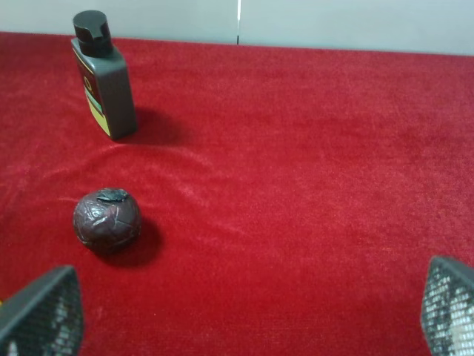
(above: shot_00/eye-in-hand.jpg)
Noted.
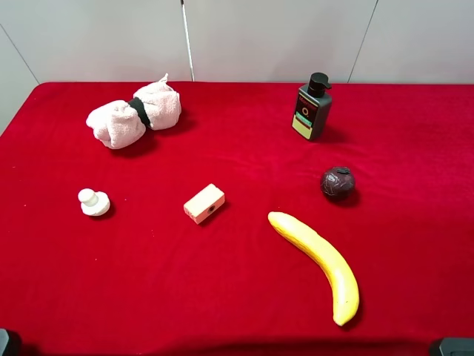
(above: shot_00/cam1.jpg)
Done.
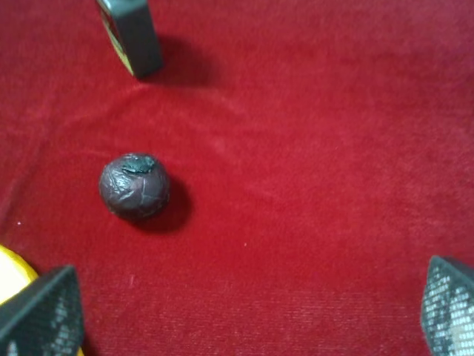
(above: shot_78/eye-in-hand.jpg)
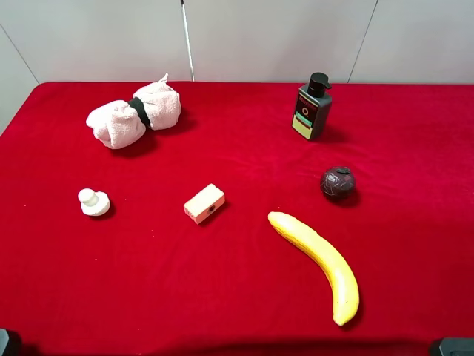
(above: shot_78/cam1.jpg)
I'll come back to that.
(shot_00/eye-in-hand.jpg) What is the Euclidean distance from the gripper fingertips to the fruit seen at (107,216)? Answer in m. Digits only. 0.289
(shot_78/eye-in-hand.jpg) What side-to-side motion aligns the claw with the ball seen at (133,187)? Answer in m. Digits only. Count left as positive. 0.086
